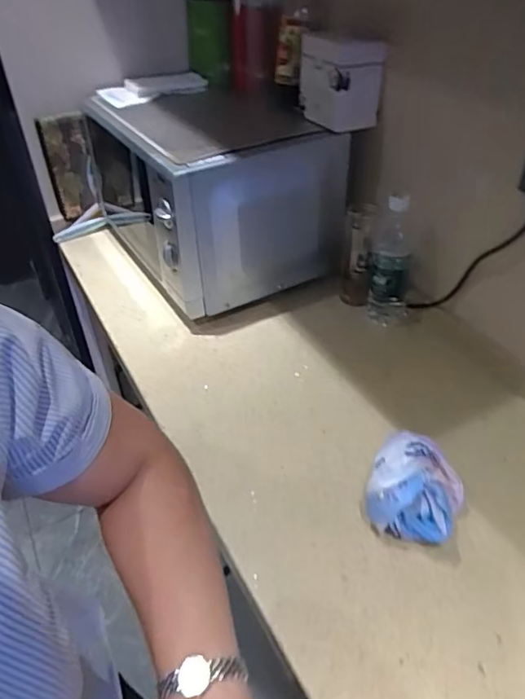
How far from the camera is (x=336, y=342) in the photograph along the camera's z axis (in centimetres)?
90.6

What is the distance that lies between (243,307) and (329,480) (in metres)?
0.401

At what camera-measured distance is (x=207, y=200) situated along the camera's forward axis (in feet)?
2.605

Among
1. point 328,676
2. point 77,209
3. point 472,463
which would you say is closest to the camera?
point 328,676

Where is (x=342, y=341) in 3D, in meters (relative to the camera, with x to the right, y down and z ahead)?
(0.137, -0.013, 0.908)

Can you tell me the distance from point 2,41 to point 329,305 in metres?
0.837

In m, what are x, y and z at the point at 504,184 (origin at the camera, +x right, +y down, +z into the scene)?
(0.344, -0.235, 0.760)

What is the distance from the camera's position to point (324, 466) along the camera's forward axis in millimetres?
700

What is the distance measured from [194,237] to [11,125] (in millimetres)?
612

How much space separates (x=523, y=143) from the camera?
690 millimetres

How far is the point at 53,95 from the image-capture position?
1.091m

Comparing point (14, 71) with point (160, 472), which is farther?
point (14, 71)

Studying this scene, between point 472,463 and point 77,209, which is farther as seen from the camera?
point 77,209

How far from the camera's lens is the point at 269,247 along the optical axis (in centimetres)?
90.1

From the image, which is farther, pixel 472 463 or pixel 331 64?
pixel 331 64

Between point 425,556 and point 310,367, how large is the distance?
34.2 centimetres

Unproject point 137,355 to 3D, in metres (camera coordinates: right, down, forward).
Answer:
(-0.206, 0.010, 0.878)

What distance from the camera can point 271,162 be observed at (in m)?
0.826

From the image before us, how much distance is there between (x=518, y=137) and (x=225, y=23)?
24.96 inches

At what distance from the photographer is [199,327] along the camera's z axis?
3.163 ft

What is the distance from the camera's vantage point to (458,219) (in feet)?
2.854

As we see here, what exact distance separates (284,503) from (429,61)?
59.8cm

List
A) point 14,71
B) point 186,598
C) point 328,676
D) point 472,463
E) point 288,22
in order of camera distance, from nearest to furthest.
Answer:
point 186,598
point 328,676
point 472,463
point 288,22
point 14,71
